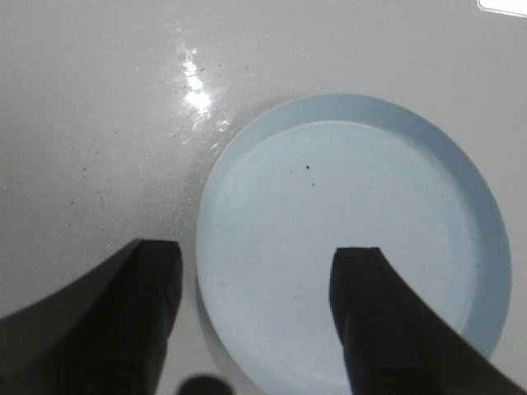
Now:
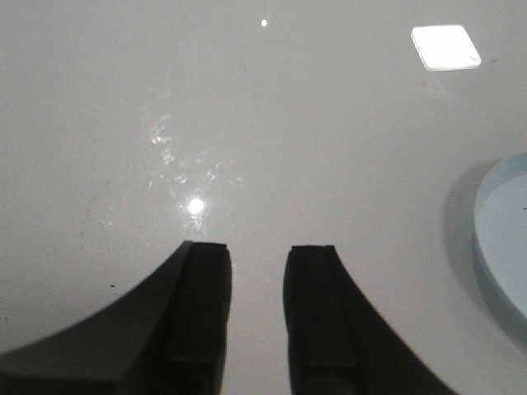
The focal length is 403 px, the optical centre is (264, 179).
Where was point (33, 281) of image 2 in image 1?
[1, 258]
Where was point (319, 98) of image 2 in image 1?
[421, 64]
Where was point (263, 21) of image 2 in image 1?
out of view
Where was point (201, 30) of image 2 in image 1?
out of view
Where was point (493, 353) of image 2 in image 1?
out of view
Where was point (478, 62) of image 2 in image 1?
out of view
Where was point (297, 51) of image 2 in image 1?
out of view
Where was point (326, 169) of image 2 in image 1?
[411, 173]
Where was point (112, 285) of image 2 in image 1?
hidden
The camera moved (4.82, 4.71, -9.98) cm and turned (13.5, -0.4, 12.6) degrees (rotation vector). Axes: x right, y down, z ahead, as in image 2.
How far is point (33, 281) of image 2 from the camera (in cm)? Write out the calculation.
Match in image 1: (1, 258)
Lens distortion: small
Corrected for the turn = (1, 258) rotated by (-13.5, 0.4, -12.6) degrees = (16, 425)
Parallax in y = 425 - 281 = 144 px
Pixels from centre = 425 - 179 = 246 px
Depth = (focal length · move down - pixels from centre · move ahead) / parallax = (403 · 4.71 - 246 · (-9.98)) / 144 = (1898.13 - (-2455.08)) / 144 = 4353.21 / 144 = 30.2 cm
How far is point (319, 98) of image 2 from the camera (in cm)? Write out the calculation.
Match in image 1: (421, 64)
Lens distortion: small
Corrected for the turn = (421, 64) rotated by (-13.5, 0.4, -12.6) degrees = (399, 131)
Parallax in x = 399 - 319 = 80 px
Pixels from centre = 399 - 264 = 135 px
Depth = (focal length · move right - pixels from centre · move ahead) / parallax = (403 · 4.82 - 135 · (-9.98)) / 80 = (1942.46 - (-1347.3)) / 80 = 3289.76 / 80 = 41.1 cm
